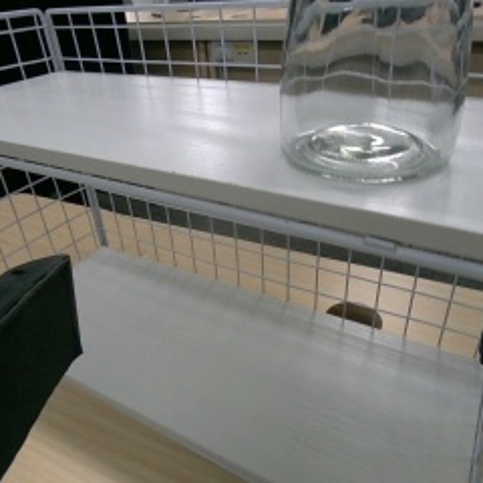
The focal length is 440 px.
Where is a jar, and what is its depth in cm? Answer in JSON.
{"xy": [377, 53], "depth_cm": 13.6}
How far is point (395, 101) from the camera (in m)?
0.140
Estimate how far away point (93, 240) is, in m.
0.536
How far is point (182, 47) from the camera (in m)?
1.654
